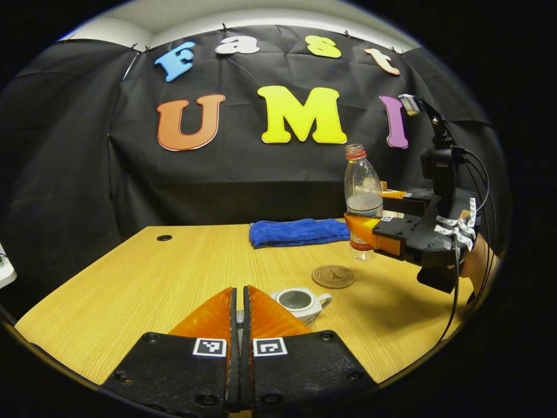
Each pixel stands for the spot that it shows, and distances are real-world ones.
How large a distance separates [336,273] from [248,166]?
47.3 cm

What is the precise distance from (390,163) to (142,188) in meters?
1.03

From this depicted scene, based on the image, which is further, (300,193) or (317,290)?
(300,193)

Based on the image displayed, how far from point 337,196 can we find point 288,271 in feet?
1.42

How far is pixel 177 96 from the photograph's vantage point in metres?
0.55

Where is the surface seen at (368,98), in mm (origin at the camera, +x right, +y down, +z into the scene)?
(439, -549, 606)

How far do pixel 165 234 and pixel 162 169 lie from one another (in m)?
0.28

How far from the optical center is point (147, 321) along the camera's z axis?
15.5cm

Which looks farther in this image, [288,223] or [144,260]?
[288,223]

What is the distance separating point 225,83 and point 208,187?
20.54 inches

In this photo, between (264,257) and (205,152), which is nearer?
(264,257)

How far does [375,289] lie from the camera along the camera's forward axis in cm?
27.0

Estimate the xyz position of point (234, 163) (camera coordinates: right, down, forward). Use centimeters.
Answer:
(-15.1, -18.2, 61.0)

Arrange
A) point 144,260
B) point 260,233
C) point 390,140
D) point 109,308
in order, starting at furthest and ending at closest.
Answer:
point 390,140, point 260,233, point 144,260, point 109,308

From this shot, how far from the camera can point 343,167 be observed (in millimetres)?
655

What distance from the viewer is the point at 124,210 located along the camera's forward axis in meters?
0.57

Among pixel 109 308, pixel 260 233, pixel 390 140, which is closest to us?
pixel 109 308

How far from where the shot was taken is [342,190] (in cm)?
67.4

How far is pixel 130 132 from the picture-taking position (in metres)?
0.51

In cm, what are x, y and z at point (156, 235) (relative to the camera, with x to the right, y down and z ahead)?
(-38.6, 9.8, 49.0)

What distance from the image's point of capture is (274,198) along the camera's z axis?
650mm

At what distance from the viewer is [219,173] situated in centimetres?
60.5

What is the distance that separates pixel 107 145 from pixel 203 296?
0.79 m
